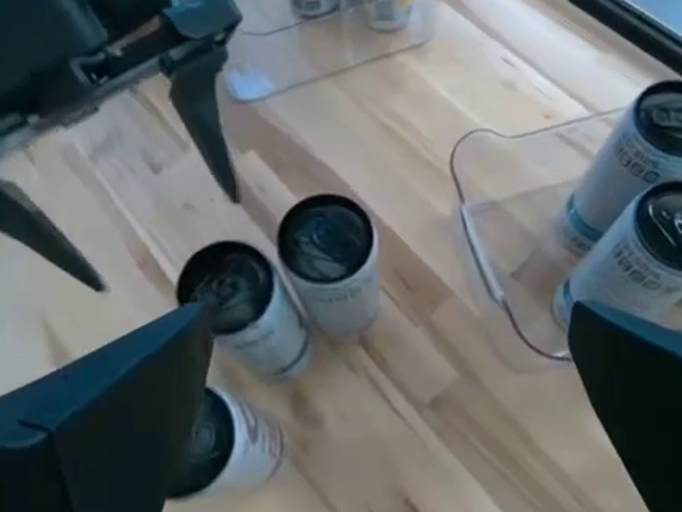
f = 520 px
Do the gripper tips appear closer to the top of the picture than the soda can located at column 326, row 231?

No.

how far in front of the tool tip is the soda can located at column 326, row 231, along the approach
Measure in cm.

Approximately 17.7 cm.

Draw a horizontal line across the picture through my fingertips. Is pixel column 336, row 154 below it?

No.

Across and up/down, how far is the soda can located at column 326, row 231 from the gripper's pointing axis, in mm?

23 mm to the left; 46 mm down.

